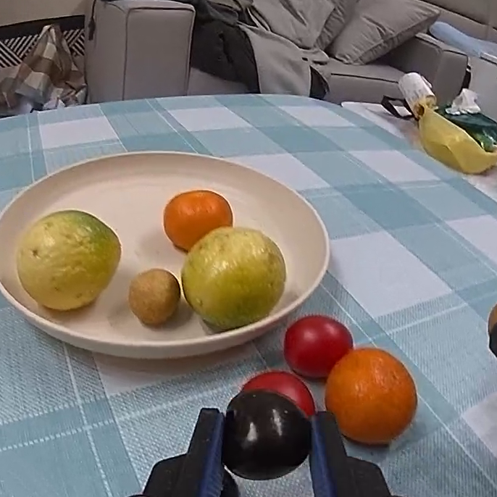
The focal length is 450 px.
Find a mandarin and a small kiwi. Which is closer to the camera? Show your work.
Mandarin: pixel (198, 219), depth ≈ 24.9 cm
Small kiwi: pixel (154, 297), depth ≈ 20.5 cm
Comparison: 20.5 < 24.9
Closer to the camera: small kiwi
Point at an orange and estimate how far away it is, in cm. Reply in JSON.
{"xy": [370, 395], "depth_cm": 16.8}
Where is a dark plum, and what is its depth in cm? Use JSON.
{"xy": [266, 444], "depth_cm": 11.5}
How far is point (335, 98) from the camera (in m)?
1.34
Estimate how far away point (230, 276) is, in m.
0.19
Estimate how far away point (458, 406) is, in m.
0.21
